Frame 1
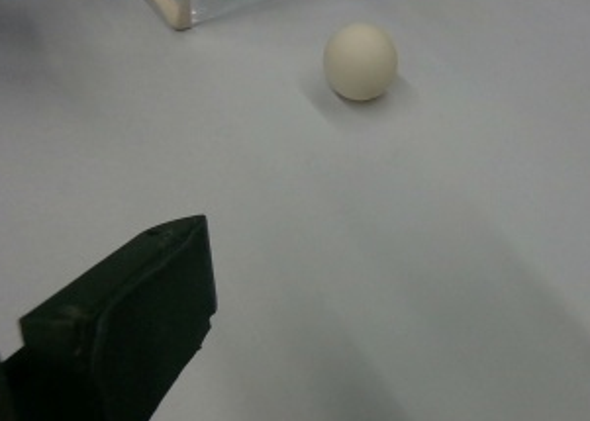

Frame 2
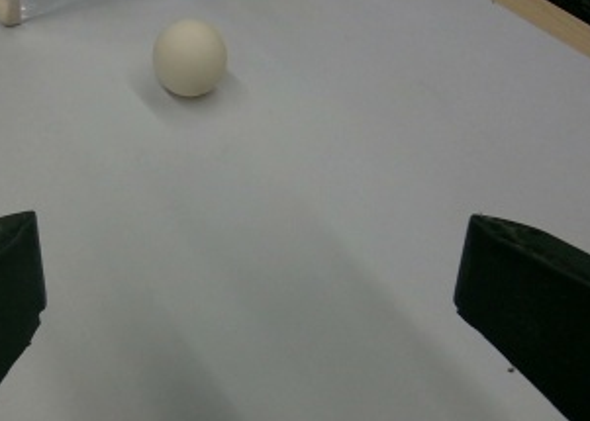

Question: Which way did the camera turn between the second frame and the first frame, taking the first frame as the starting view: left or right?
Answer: right

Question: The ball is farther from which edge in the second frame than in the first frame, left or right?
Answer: right

